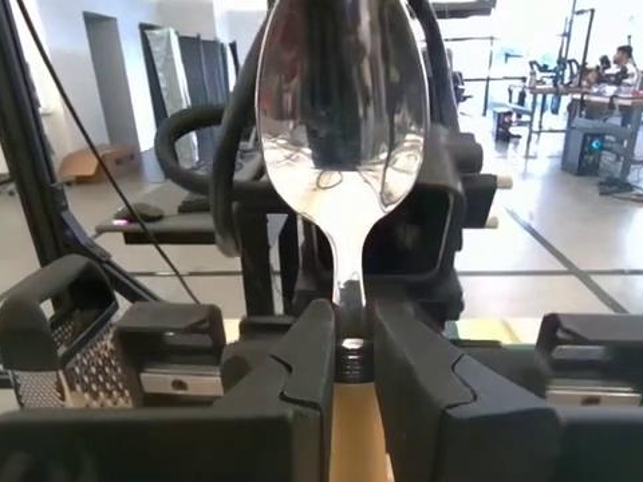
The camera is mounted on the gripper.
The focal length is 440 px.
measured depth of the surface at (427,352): 0.08 m
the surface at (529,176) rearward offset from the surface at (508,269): 2.02 m
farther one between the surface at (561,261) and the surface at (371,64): The surface at (561,261)
